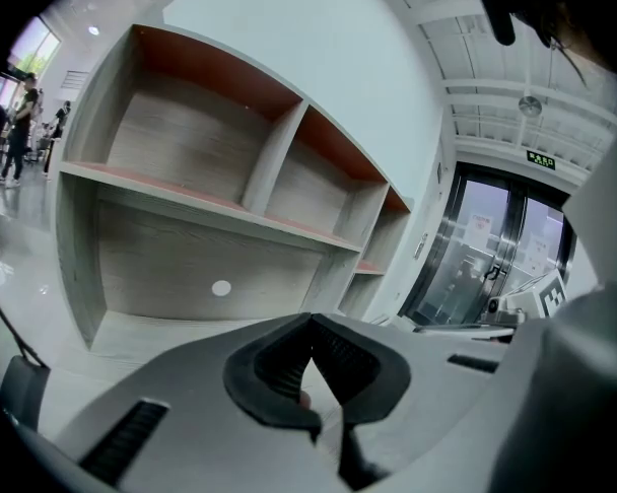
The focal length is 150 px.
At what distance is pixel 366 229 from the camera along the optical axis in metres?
0.420

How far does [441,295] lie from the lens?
5.210 feet

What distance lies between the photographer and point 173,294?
29.4 cm

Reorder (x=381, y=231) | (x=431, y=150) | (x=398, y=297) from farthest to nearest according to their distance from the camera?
1. (x=398, y=297)
2. (x=431, y=150)
3. (x=381, y=231)

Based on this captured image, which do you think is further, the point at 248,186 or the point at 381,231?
the point at 381,231

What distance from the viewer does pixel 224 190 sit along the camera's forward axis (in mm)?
288

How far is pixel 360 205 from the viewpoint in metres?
0.448

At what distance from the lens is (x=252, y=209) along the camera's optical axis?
231 mm

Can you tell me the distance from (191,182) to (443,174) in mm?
2266

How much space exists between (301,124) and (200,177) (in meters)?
0.232

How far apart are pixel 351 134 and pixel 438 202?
1.857 meters

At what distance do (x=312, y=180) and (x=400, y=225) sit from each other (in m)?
0.440

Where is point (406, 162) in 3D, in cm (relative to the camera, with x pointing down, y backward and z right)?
(-42.3, -63.3, 50.0)

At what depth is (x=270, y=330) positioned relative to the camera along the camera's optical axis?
0.261 feet

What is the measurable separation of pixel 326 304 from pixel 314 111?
0.510m

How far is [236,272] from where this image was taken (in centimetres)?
37.6

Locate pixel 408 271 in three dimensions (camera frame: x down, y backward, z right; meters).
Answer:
(0.305, -1.613, 1.184)

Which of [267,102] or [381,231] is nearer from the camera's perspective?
[267,102]

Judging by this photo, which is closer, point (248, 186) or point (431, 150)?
point (248, 186)

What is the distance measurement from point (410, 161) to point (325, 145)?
2.101 ft

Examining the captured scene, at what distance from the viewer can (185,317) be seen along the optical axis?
330 millimetres

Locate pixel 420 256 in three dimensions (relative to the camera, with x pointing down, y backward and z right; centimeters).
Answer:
(13.3, -166.4, 140.8)

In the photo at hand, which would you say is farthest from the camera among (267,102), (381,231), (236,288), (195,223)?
(381,231)
